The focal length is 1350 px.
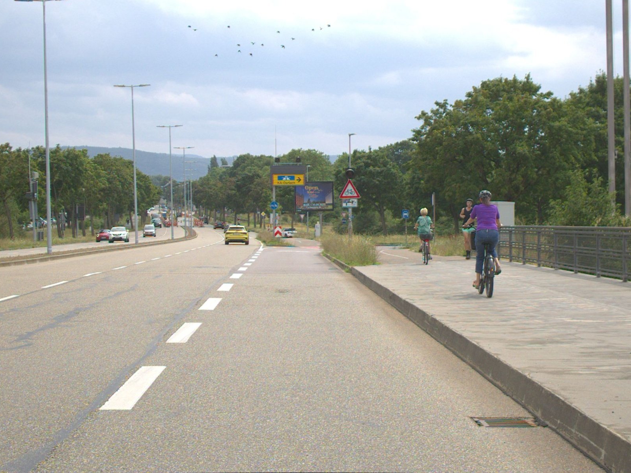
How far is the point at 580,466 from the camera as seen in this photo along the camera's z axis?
28.1ft

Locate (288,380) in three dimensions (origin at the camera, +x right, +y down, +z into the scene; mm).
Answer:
(-260, 1366, 12904)

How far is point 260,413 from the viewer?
1076cm

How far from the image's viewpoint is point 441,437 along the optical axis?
976 centimetres

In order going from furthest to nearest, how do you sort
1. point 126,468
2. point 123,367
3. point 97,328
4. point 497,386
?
point 97,328 > point 123,367 > point 497,386 > point 126,468

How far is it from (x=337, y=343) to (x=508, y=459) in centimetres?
781

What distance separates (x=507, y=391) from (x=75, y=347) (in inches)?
221

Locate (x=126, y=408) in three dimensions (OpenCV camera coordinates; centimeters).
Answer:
(-153, 138, 1095)

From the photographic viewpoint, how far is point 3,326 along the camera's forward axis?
18.2 metres

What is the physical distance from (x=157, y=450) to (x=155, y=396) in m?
2.60

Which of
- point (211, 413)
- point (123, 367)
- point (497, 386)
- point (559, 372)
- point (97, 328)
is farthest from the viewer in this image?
point (97, 328)

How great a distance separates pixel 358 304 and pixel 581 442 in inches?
566

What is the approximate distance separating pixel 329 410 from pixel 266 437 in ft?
4.77

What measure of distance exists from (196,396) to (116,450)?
2655 mm

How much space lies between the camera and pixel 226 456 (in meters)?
8.92

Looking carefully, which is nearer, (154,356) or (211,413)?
(211,413)

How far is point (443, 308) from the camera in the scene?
19637mm

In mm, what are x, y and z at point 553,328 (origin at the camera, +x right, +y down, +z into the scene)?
(2801, 1077, 15979)

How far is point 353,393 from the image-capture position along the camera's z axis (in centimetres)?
1200

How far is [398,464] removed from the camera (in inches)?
337

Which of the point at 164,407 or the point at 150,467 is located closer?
the point at 150,467

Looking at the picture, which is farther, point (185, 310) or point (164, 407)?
point (185, 310)

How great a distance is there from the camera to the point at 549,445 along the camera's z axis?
370 inches
